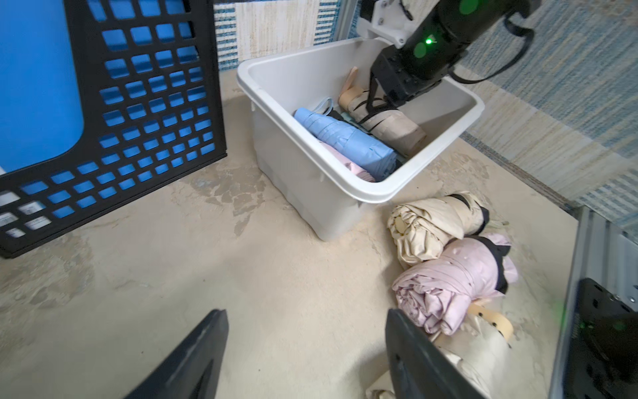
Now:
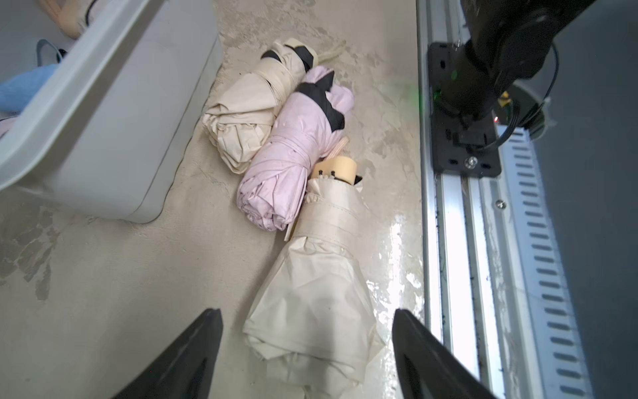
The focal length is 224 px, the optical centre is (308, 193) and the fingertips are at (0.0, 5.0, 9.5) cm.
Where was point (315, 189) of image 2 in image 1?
[475, 325]
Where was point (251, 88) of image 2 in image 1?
[448, 214]
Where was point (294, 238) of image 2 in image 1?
[447, 350]
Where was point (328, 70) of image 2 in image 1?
[508, 243]
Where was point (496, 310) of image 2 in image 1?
out of view
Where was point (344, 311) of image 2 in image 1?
out of view
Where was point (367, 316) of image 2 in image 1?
out of view
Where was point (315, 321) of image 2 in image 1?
out of view
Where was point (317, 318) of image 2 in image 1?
out of view
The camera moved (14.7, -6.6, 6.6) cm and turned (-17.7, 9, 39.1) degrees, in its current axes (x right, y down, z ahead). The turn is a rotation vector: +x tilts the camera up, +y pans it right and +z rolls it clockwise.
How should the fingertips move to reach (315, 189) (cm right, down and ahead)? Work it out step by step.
Match in image 1: (475, 325)
Lens distortion: small
With the camera's turn undone = (475, 325) rotated by (17.7, -9, -39.1) degrees = (438, 140)
Parallax in x = 438 - 315 = 123 px
Pixels from centre = 438 - 308 = 130 px
Depth = (focal length · move right - pixels from centre · move ahead) / parallax = (224 · 14.7 - 130 · 6.6) / 123 = (3292.8 - 858) / 123 = 2434.8 / 123 = 19.8 cm
Right of the camera = (x - centre x) · depth / focal length = (315 - 308) · 19.8 / 224 = 0.6 cm
Down from the camera = (y - centre y) · depth / focal length = (189 - 193) · 19.8 / 224 = -0.4 cm
Offset = (right, down, depth) - fingertips = (0.6, -0.4, 19.8) - (0.0, 5.0, 9.5) = (0.6, -5.4, 10.3) cm
Between the fingers? no
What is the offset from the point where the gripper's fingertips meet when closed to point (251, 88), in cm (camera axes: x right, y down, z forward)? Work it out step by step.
Match in image 1: (448, 214)
Lens distortion: small
With the camera's turn undone = (448, 214) rotated by (17.7, -9, -39.1) degrees = (373, 67)
Parallax in x = 373 - 251 = 122 px
Pixels from centre = 373 - 308 = 65 px
Depth = (focal length · move right - pixels from centre · move ahead) / parallax = (224 · 14.7 - 65 · 6.6) / 122 = (3292.8 - 429) / 122 = 2863.8 / 122 = 23.5 cm
Right of the camera ≈ -6.0 cm
Down from the camera ≈ -10.3 cm
Offset = (right, down, depth) - fingertips = (-6.0, -10.3, 23.5) - (0.0, 5.0, 9.5) = (-6.0, -15.3, 14.0) cm
Between the fingers? no
